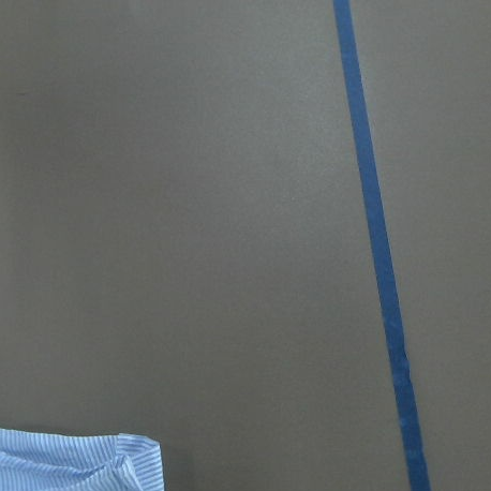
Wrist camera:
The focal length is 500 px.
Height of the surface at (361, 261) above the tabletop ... 0 cm
